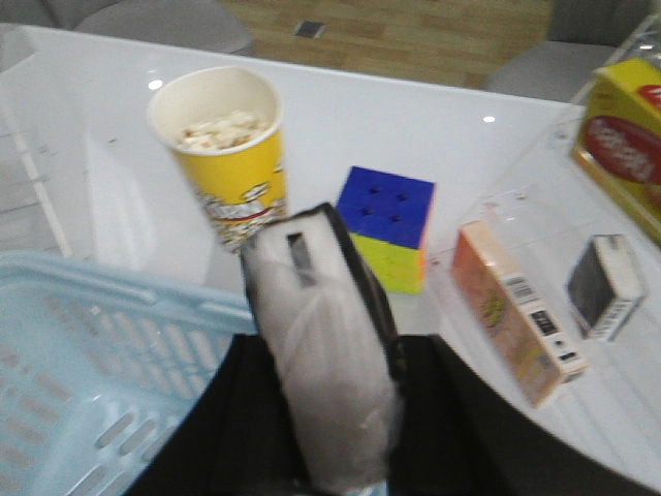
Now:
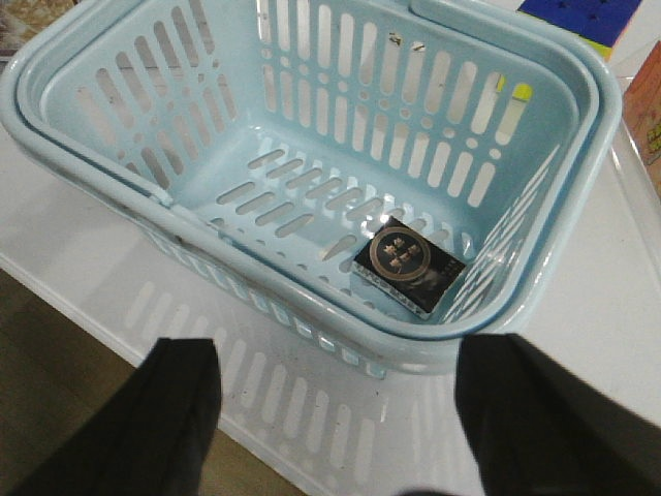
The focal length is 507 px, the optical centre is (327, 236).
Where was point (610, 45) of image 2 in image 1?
[418, 247]
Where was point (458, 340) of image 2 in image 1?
out of view
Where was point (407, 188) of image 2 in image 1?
hidden
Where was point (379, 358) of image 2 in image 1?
out of view
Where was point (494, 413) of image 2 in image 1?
on the gripper
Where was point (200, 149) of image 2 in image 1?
[32, 453]
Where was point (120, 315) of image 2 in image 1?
out of view
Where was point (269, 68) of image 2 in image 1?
[89, 352]
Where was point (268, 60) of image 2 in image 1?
[85, 347]
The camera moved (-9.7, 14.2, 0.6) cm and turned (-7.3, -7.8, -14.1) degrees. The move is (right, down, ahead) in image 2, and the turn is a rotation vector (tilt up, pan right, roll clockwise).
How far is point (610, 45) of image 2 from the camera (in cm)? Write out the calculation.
In image 1: (418, 247)
Lens distortion: small
Without the rotation = (418, 247) rotated by (7.3, 7.8, 14.1) degrees = (494, 213)
Parallax in y = 213 − 45 = 168 px
Pixels from centre = 213 − 236 = -23 px
Depth = (focal length × move down − pixels from centre × move ahead) / parallax = (507 × 14.2 − (-23) × 0.6) / 168 = (7199.4 − (-13.8)) / 168 = 7213.2 / 168 = 42.9 cm
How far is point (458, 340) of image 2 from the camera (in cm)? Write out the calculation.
In image 1: out of view, so can't triangulate
Estimated depth ≈ 21.3 cm
